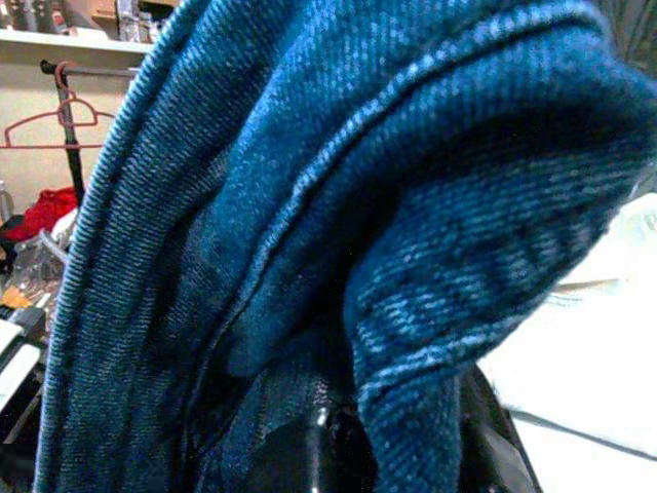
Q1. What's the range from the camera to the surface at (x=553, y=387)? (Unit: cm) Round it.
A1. 28 cm

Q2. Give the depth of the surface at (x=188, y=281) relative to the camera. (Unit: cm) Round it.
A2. 8 cm

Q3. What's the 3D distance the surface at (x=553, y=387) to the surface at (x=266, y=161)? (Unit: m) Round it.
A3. 0.29 m

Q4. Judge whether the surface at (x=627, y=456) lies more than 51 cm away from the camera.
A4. no

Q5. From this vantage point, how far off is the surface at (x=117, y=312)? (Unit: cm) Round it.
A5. 8 cm

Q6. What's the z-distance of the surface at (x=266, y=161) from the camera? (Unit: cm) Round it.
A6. 6 cm

